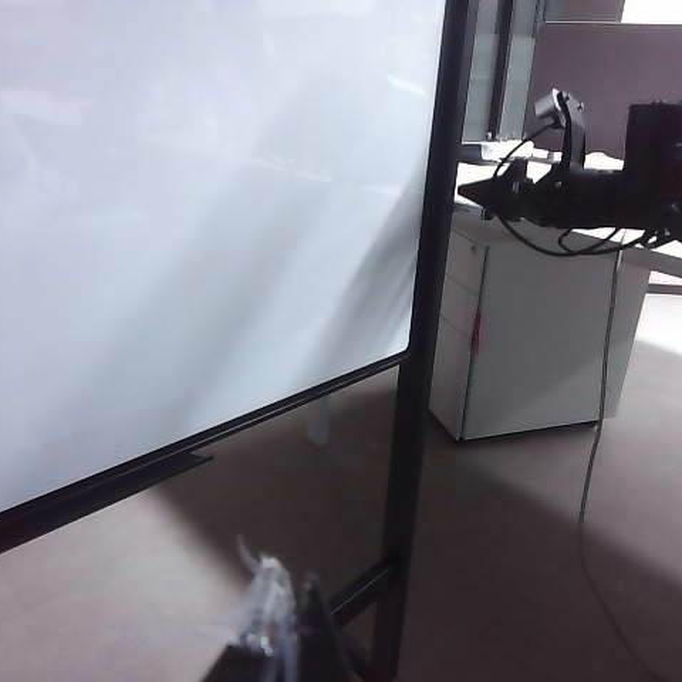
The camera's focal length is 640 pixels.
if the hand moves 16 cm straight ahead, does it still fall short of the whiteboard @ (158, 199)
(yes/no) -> Yes.
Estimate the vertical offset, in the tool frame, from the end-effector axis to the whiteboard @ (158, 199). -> 5.9 cm down.
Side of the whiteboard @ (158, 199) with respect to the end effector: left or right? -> left
